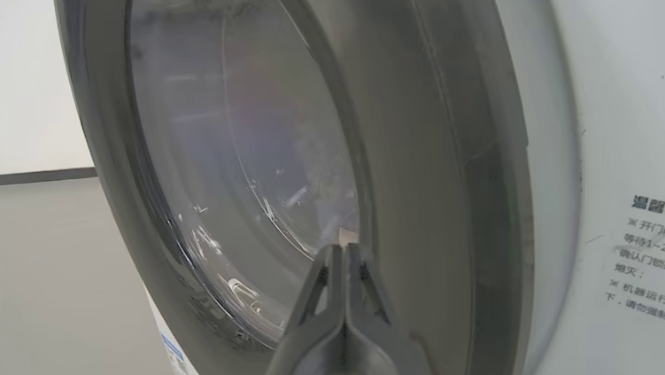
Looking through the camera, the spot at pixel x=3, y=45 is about 4.3ft away.
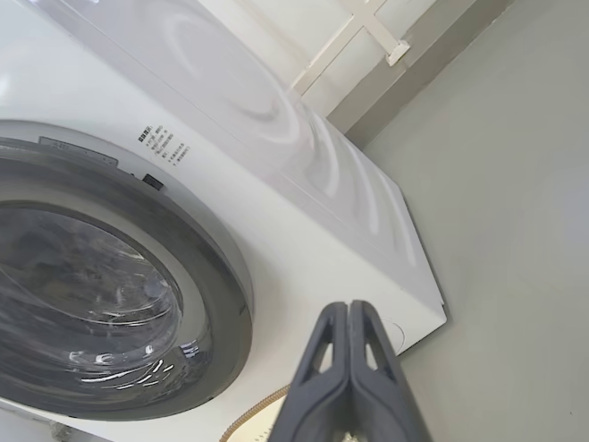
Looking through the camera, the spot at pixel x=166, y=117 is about 1.4ft away.
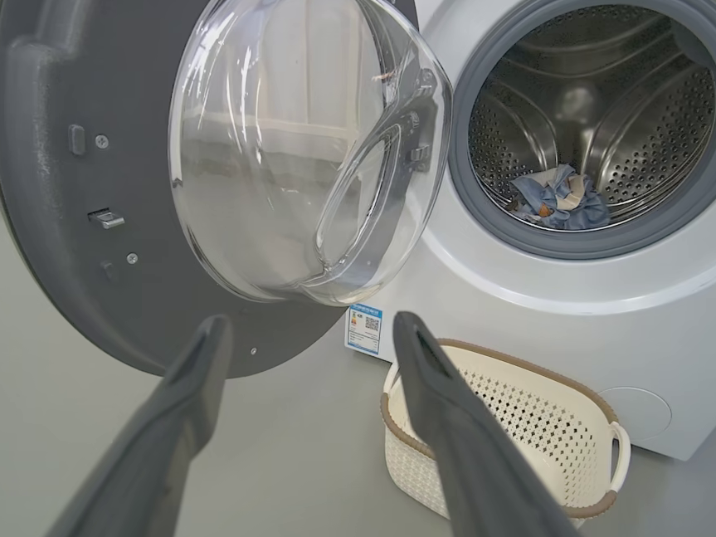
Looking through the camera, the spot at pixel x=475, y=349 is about 2.1ft away.
